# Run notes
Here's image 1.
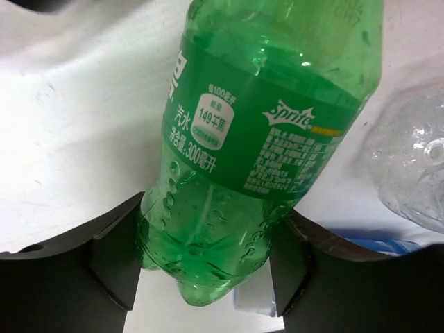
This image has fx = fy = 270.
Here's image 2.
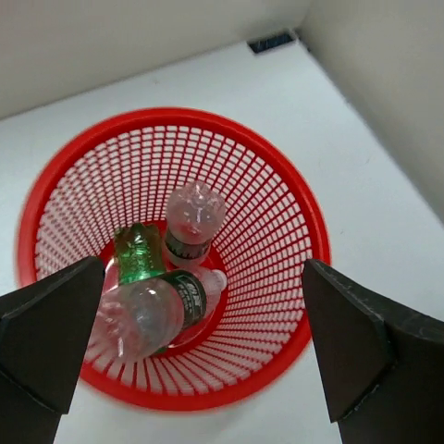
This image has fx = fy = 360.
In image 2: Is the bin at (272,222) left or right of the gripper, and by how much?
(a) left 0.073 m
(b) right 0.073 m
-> b
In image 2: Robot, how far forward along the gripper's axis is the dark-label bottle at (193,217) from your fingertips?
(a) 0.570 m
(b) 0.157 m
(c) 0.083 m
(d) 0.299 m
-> b
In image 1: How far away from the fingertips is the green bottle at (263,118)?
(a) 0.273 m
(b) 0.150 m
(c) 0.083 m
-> c
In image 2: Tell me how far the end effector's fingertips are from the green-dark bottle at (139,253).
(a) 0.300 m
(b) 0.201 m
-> a
